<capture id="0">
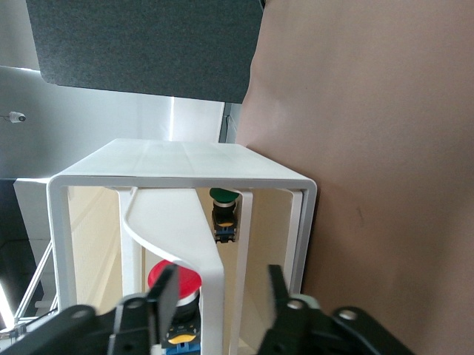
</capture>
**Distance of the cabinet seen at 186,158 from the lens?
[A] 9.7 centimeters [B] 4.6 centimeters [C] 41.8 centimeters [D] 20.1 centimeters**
[C] 41.8 centimeters

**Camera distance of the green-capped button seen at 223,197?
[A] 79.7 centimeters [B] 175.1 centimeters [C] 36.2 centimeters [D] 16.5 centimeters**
[C] 36.2 centimeters

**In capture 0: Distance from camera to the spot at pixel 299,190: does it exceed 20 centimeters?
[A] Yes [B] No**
[A] Yes

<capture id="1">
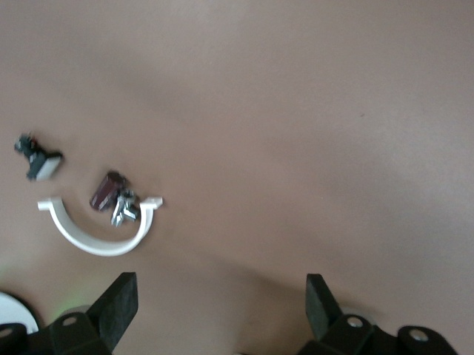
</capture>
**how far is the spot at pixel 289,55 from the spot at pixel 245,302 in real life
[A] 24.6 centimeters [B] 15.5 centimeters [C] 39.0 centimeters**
[C] 39.0 centimeters

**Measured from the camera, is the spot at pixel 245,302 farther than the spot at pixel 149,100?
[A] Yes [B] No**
[A] Yes

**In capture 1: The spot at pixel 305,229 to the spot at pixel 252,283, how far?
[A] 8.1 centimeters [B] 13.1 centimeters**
[B] 13.1 centimeters

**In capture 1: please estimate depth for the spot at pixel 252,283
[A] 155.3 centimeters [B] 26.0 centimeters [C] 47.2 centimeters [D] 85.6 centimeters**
[C] 47.2 centimeters

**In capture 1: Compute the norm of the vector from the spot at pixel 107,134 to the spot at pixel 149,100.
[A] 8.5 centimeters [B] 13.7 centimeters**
[A] 8.5 centimeters

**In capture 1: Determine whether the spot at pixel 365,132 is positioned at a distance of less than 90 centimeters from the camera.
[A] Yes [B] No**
[A] Yes

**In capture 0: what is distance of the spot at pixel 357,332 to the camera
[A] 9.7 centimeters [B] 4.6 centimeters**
[A] 9.7 centimeters

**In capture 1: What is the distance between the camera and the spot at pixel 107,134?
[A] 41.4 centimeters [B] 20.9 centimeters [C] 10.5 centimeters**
[A] 41.4 centimeters

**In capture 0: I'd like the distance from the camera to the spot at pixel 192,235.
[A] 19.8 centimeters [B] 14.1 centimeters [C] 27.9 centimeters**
[A] 19.8 centimeters

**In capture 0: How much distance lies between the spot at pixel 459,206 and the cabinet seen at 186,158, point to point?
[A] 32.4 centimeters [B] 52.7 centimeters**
[A] 32.4 centimeters

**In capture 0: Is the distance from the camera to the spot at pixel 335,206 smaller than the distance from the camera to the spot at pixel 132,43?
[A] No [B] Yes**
[B] Yes

